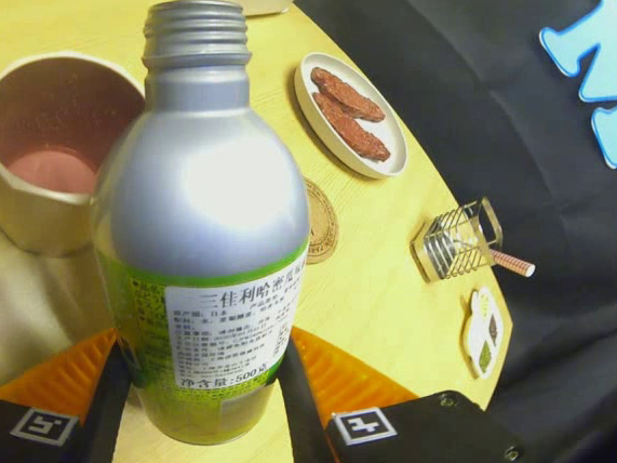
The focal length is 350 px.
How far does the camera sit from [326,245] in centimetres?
33.2

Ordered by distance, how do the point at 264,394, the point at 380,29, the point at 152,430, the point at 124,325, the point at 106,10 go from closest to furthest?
1. the point at 124,325
2. the point at 264,394
3. the point at 152,430
4. the point at 106,10
5. the point at 380,29

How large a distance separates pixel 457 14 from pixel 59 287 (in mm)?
750

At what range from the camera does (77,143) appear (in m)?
0.19

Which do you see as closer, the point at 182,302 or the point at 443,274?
the point at 182,302

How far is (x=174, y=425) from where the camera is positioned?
0.12 metres

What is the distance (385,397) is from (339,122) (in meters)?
0.36

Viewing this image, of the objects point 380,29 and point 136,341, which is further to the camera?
point 380,29

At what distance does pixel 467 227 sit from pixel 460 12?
45.9 centimetres

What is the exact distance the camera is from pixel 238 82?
3.11 inches

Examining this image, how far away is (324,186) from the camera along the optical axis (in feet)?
1.20

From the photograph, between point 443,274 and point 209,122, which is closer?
point 209,122

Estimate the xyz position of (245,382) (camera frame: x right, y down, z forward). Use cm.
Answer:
(-1.7, 5.9, 10.9)

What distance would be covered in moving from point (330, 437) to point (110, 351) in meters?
0.09

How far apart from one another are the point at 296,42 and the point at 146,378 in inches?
21.03

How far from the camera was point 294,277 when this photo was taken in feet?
0.32

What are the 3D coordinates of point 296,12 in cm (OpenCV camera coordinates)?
(0.8, -45.6, 54.0)

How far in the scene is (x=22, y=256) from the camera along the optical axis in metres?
0.17

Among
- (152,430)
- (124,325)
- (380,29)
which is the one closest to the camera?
(124,325)

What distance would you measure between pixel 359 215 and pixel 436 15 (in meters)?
0.50

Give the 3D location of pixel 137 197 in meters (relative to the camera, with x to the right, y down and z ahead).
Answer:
(-0.037, -0.008, 0.071)

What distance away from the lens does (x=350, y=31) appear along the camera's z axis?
0.62 meters

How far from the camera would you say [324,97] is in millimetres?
418
